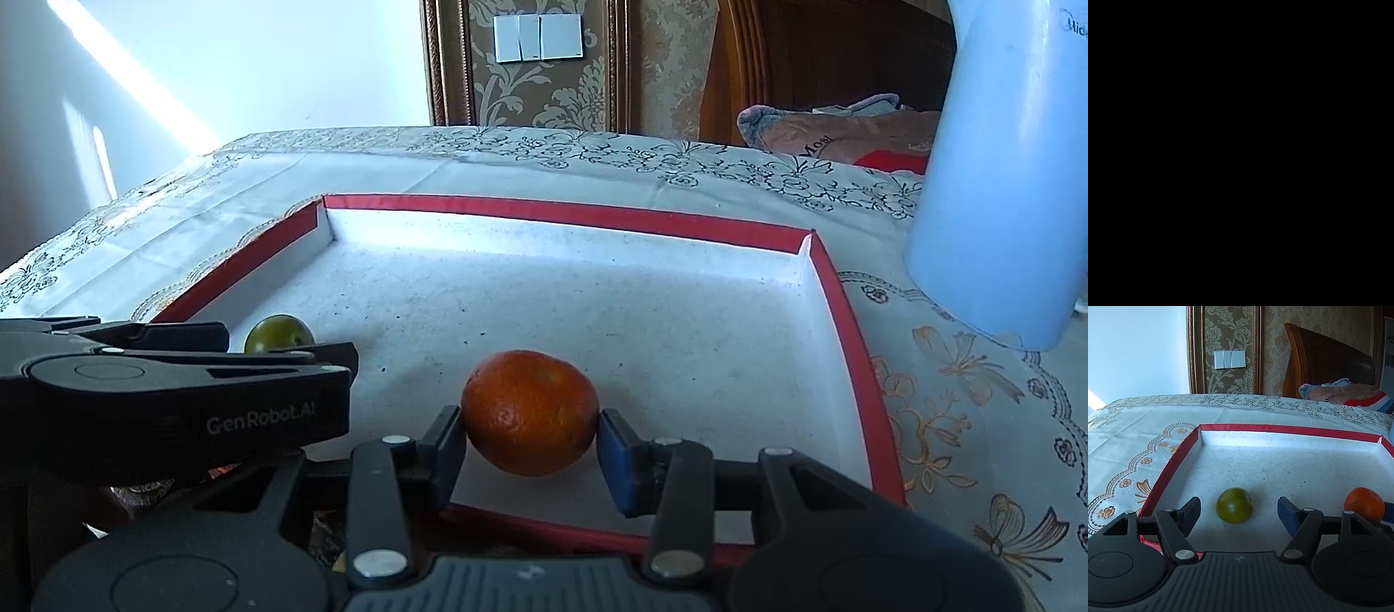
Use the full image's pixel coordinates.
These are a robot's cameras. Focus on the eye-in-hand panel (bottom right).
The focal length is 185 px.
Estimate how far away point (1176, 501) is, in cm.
18.8
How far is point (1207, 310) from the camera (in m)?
0.637
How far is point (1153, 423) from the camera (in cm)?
37.2
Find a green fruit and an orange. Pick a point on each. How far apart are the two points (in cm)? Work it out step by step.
Green fruit: pixel (1234, 505), depth ≈ 15.2 cm
Orange: pixel (1364, 503), depth ≈ 12.5 cm
Gap across the image ≈ 10.8 cm
Depth gap = 15.2 - 12.5 = 2.7 cm
Straight-line distance = √(gap across the image² + depth gap²) = √(10.8² + 2.7²) = 11.1 cm
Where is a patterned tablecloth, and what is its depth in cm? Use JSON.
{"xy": [1118, 444], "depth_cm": 29.4}
